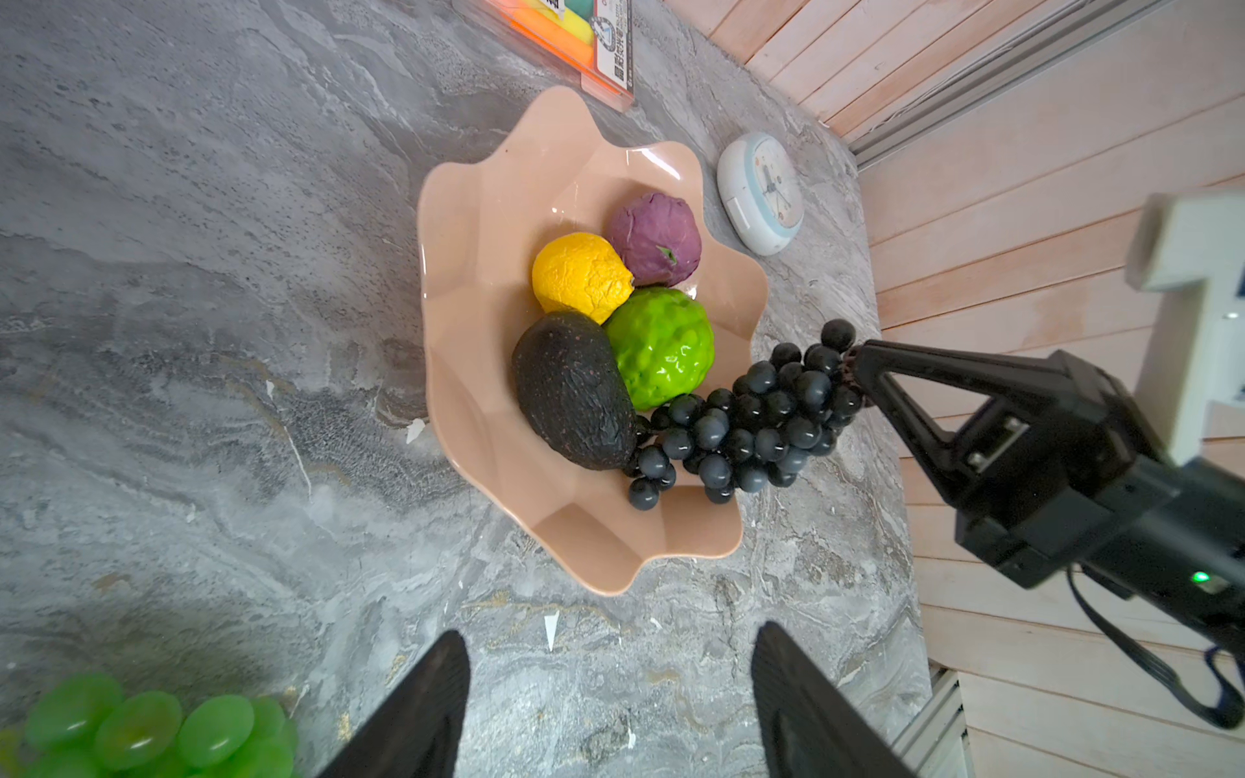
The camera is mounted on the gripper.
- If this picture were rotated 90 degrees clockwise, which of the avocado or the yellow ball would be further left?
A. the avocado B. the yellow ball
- A. the avocado
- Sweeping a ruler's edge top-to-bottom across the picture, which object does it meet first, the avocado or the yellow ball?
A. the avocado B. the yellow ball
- B. the yellow ball
